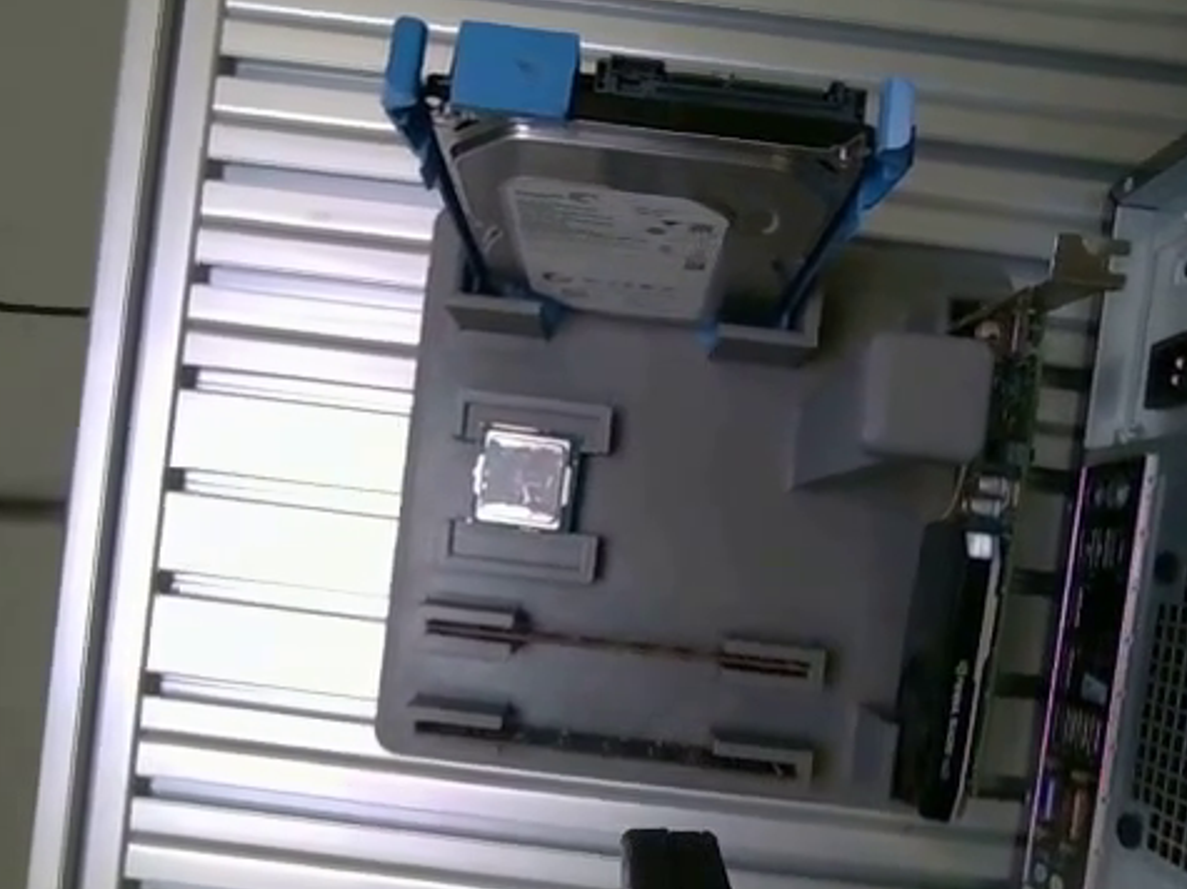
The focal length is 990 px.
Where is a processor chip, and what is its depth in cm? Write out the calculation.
Pixel: (528, 478)
Endpoints: (473, 471), (571, 486)
Apparent size = √((571 - 473)² + (486 - 471)²) = 99 px
Actual size ≈ 3.6 cm
Depth = focal length · actual size / apparent size = 990 · 3.6 / 99 = 36.0 cm
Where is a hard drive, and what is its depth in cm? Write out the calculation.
Pixel: (638, 198)
Endpoints: (417, 153), (862, 216)
Apparent size = √((862 - 417)² + (216 - 153)²) = 449 px
Actual size ≈ 11.1 cm
Depth = focal length · actual size / apparent size = 990 · 11.1 / 449 = 24.5 cm
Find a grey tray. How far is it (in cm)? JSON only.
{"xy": [650, 560], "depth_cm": 36.6}
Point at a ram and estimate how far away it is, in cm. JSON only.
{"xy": [613, 645], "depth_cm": 36.5}
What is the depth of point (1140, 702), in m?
0.307
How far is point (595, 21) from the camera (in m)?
0.372
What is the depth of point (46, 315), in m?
1.173
